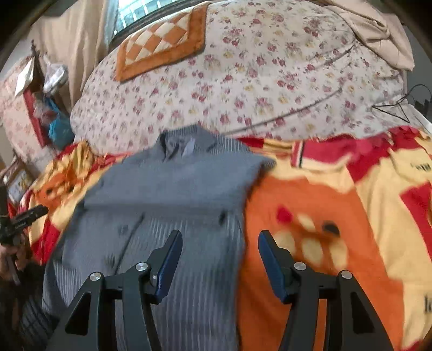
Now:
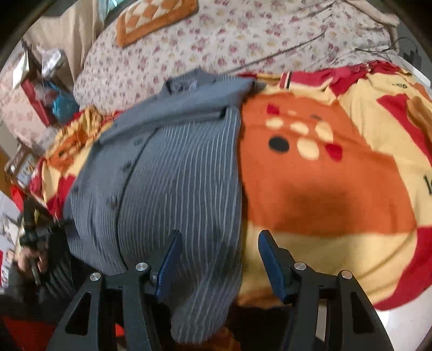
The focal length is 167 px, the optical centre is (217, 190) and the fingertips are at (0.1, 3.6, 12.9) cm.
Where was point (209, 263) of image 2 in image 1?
out of view
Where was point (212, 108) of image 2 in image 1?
[209, 208]
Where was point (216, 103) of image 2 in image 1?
[215, 203]
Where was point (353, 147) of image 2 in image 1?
[366, 265]
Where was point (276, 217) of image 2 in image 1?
out of view
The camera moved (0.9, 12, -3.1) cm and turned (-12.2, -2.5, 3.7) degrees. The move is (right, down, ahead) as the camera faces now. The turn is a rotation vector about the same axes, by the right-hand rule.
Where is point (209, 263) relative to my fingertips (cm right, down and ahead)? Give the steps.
In image 1: out of view, so can't triangulate
Estimated depth ≈ 15.4 cm
Right of the camera ≈ -0.8 cm
Down from the camera ≈ 7.2 cm
Offset = (right, down, depth) − fingertips = (-0.8, 7.2, 15.4) − (0.1, 3.6, 12.9) = (-0.9, 3.6, 2.5) cm
Between the fingers? no
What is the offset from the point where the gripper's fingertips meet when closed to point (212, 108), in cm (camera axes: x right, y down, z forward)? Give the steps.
In image 1: (209, 208)
Lens distortion: too large to triangulate
Estimated depth ≈ 27.0 cm
Right of the camera ≈ -1.0 cm
Down from the camera ≈ -14.5 cm
Offset = (right, down, depth) − fingertips = (-1.0, -14.5, 27.0) − (0.1, 3.6, 12.9) = (-1.1, -18.1, 14.1) cm
Between the fingers? no
